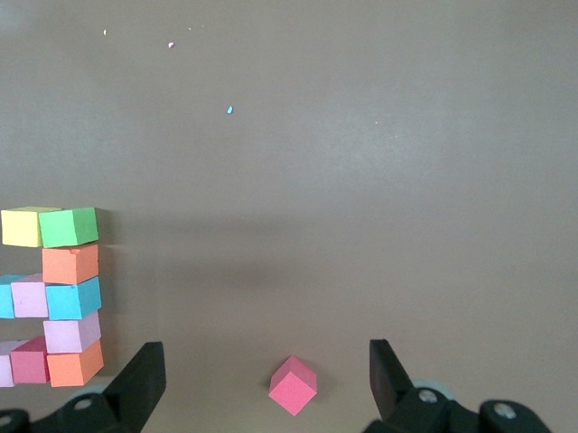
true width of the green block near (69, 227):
5.8 centimetres
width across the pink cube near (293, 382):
7.4 centimetres
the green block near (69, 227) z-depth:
57.3 centimetres
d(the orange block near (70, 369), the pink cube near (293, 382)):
39.1 centimetres
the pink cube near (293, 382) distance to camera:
58.9 centimetres
